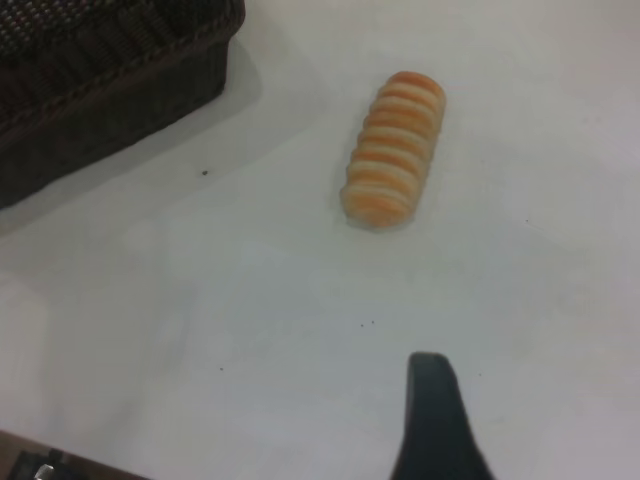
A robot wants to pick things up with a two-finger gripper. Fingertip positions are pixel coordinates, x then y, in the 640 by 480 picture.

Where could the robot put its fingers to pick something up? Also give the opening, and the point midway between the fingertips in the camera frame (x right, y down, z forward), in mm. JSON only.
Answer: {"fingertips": [[343, 143], [441, 169]], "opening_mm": 86, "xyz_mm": [66, -76, 516]}

